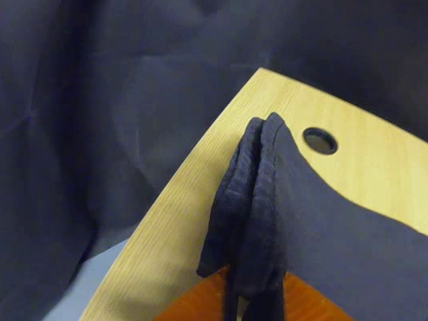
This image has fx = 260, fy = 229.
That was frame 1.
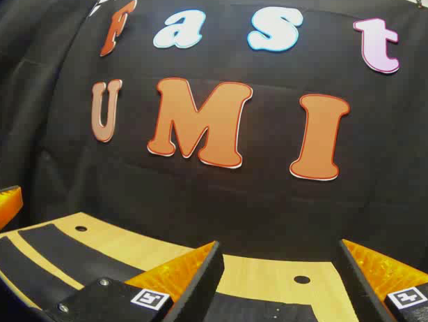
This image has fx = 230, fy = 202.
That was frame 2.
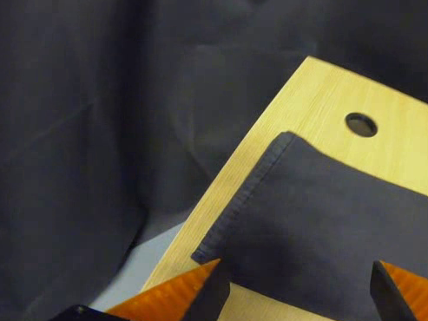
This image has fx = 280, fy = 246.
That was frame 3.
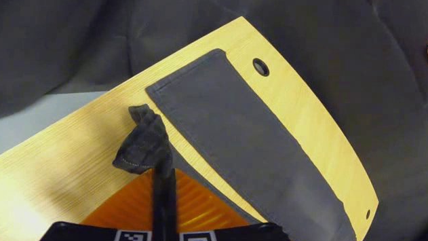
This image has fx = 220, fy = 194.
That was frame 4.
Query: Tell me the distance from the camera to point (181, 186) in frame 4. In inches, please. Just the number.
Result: 4.9
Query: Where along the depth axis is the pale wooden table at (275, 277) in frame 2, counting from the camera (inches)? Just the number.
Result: 24.4
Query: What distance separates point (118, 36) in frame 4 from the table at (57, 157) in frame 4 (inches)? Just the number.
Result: 26.4
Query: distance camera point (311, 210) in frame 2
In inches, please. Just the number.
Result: 26.5
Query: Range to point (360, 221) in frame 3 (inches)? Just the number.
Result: 11.0
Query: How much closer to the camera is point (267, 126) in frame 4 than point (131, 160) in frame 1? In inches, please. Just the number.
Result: 8.8
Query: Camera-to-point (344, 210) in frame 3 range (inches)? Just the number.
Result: 11.4
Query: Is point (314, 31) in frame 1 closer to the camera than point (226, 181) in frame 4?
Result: No.
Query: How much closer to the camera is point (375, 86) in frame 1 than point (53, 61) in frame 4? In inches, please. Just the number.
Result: 4.9
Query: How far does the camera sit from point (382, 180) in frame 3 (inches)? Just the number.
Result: 12.2
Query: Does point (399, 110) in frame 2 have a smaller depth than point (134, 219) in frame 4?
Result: No.
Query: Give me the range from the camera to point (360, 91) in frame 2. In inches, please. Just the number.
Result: 22.7
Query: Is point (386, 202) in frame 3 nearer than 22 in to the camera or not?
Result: Yes.
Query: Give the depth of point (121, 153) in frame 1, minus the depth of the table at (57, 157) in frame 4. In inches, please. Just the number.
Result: 16.7
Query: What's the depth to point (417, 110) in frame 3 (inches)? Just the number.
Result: 16.0
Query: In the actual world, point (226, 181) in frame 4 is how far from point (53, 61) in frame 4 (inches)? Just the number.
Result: 28.4
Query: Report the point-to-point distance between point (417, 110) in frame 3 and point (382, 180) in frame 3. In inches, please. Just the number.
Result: 9.2
